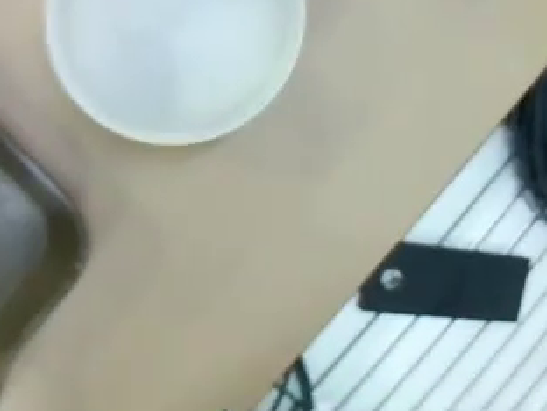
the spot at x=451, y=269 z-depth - 50 cm
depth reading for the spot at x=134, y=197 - 32 cm
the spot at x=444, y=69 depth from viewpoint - 34 cm
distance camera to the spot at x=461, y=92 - 34 cm
